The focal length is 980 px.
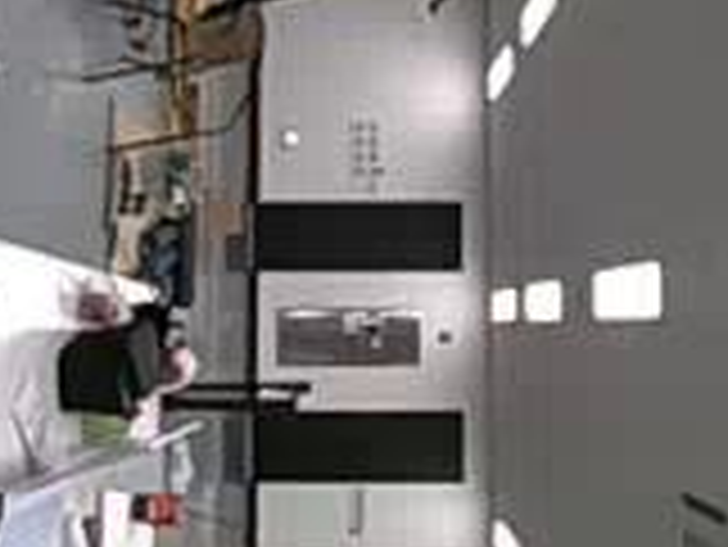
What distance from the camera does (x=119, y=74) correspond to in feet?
14.919

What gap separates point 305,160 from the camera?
29.394 feet

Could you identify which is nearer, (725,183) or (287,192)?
(725,183)

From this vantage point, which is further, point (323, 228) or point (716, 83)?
point (323, 228)

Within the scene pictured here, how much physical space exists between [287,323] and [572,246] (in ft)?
10.967

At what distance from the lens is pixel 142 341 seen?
5.378ft

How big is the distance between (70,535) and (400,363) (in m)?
7.543

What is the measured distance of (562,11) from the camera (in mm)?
6647

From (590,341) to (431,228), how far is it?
10.541 feet

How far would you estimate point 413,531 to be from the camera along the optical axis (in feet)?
30.557

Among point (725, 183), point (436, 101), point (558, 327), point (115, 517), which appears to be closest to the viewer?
point (115, 517)

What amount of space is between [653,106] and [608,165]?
805 millimetres

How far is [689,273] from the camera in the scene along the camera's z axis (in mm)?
4354

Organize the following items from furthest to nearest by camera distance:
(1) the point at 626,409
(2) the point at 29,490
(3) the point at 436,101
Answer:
(3) the point at 436,101, (1) the point at 626,409, (2) the point at 29,490

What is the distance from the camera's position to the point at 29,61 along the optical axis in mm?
3600

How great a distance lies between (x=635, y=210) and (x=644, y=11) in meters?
1.023

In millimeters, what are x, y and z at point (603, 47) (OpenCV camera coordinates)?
(1398, -1327, 5682)

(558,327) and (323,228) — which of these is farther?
(323,228)

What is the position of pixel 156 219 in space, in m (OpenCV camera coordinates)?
(-1.133, -0.300, 5.313)

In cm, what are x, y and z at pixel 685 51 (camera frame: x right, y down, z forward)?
(146.0, -101.4, 442.7)

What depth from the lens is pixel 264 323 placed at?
9.039 m

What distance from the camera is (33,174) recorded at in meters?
3.592

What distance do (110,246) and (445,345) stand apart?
5012 millimetres
